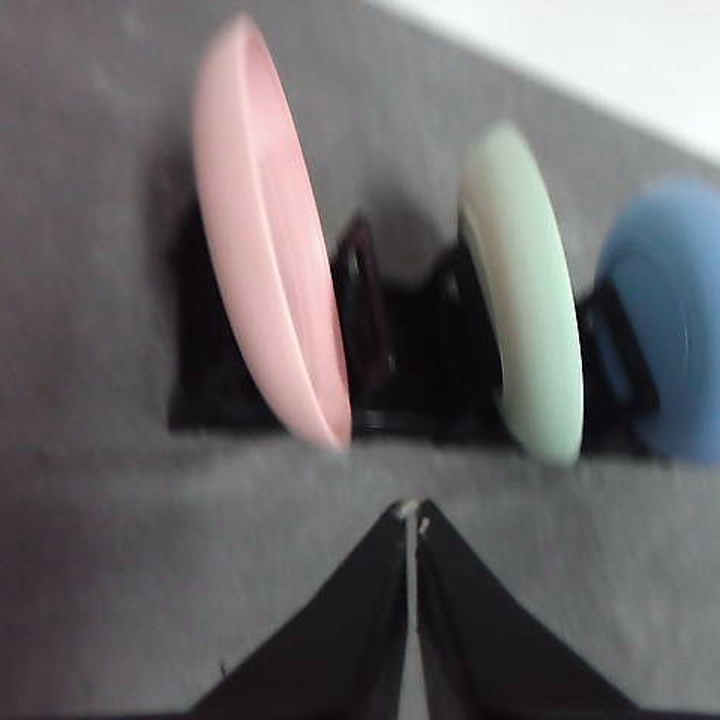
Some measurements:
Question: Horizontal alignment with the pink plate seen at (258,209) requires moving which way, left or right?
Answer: Left

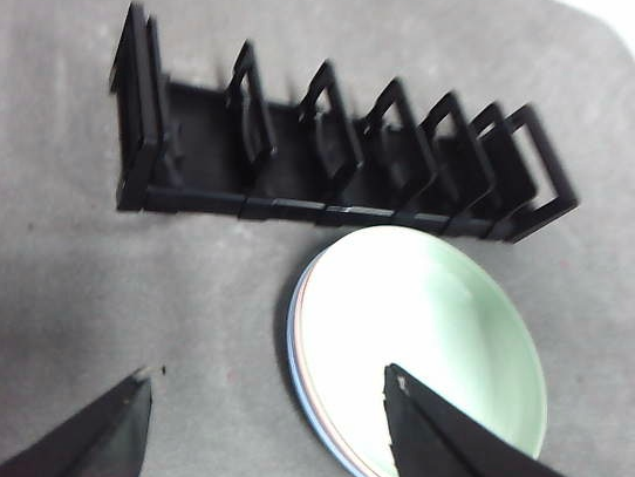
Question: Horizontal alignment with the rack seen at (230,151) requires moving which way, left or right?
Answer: Left

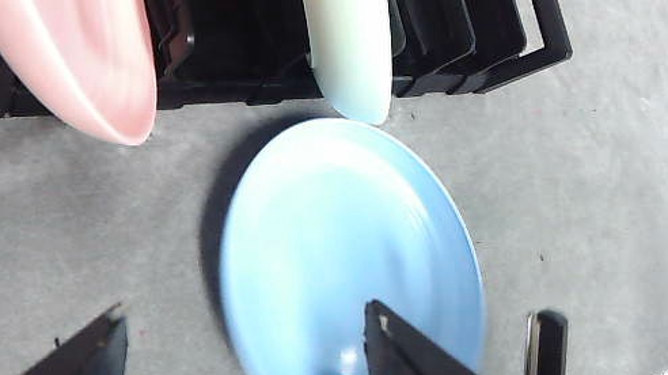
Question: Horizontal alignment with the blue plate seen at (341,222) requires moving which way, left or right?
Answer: Right

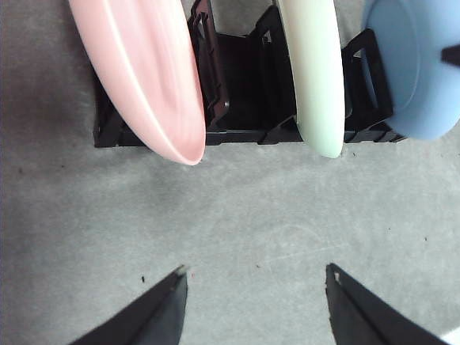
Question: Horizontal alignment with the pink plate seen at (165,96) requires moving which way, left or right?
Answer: Left

